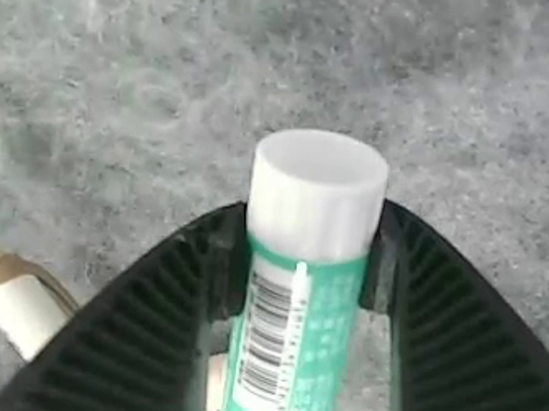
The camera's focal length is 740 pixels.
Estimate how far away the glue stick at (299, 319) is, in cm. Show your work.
Physical span ≈ 1.8 cm
Edges: (243, 311), (353, 328)
Apparent span = √((353 − 243)² + (328 − 311)²) = 111 px
Distance from the camera = focal length × physical span / apparent span = 740 × 1.8 / 111 = 12.0 cm
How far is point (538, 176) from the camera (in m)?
0.150
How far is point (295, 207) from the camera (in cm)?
11.3
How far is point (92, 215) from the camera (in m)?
0.163
